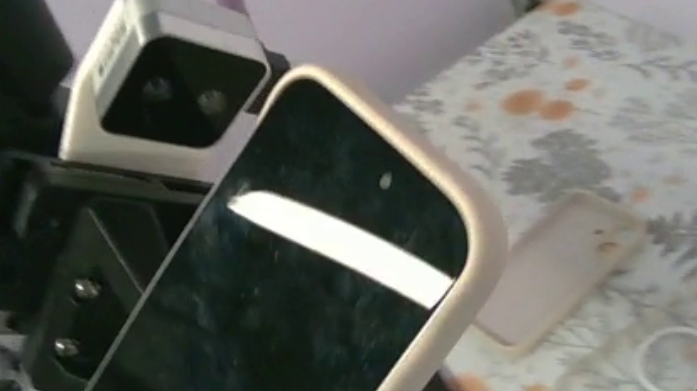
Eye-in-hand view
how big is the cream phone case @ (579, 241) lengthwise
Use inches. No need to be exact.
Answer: roughly 6 inches
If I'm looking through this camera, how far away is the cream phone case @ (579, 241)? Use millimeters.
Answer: roughly 568 millimeters
